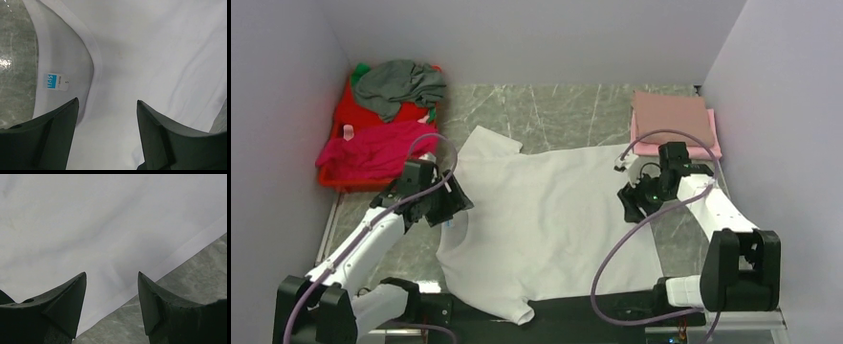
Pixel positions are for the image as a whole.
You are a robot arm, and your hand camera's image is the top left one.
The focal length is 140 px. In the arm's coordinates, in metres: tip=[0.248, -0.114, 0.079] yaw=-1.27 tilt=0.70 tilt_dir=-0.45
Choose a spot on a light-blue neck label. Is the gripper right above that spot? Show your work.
Light-blue neck label: at (54, 82)
Spot straight below the gripper: (86, 82)
Offset right in the picture ≈ -0.044 m
Offset up in the picture ≈ 0.007 m
Picture right, in the arm's axes = (cos(yaw), sin(yaw)) = (cos(-1.27), sin(-1.27)) = (0.296, -0.955)
Picture up, in the arm's axes = (-sin(yaw), cos(yaw)) = (0.955, 0.296)
Move = offset right * picture right + offset up * picture up = -0.044 * (0.296, -0.955) + 0.007 * (0.955, 0.296) = (-0.006, 0.044) m
Goal = tip + move = (0.248, -0.114) + (-0.006, 0.044) = (0.242, -0.070) m
Distance to move = sqrt((-0.006)^2 + 0.044^2) = 0.044 m
Lined up (within 0.02 m)? 0.044 >= 0.02, so no
